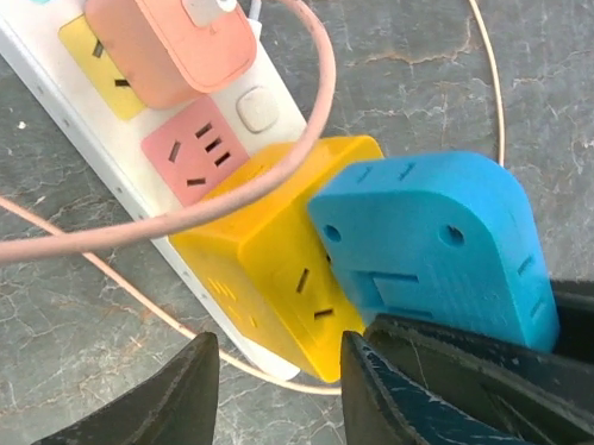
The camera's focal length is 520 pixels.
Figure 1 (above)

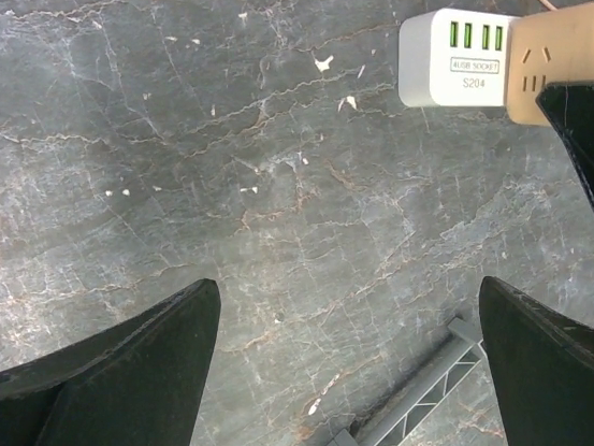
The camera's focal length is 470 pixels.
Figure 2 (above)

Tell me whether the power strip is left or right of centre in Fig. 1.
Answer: Left
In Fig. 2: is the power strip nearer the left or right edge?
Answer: Right
